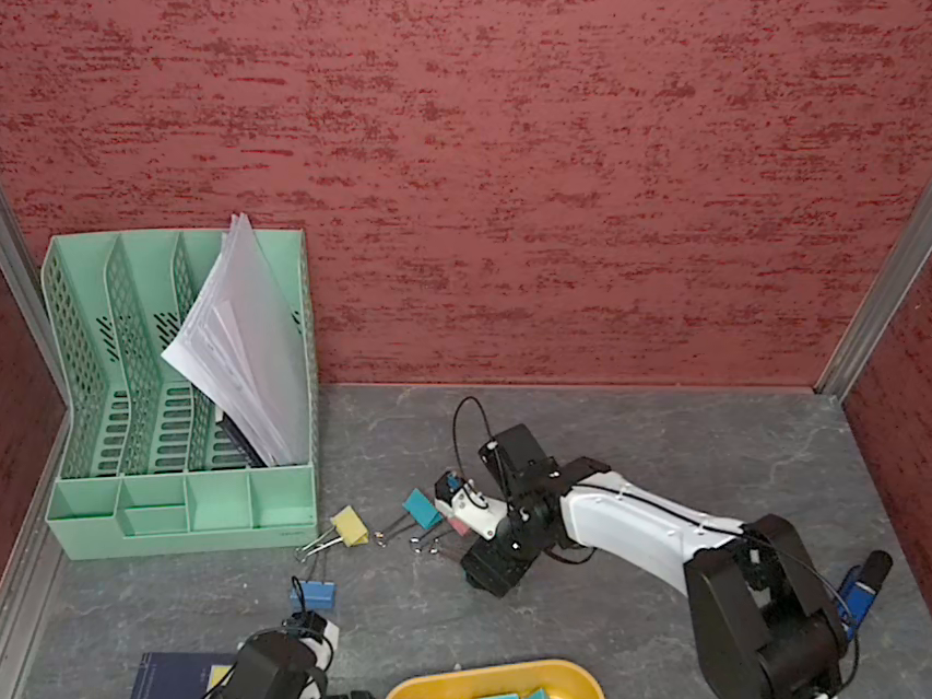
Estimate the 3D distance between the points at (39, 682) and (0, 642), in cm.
10.3
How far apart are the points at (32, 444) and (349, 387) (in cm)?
47.3
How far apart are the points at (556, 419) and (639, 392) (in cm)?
14.9
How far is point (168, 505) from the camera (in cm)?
102.2
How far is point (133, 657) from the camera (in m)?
0.949
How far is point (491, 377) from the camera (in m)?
1.262
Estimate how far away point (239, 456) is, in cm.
99.9
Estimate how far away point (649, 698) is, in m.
0.924
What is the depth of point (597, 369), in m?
1.245
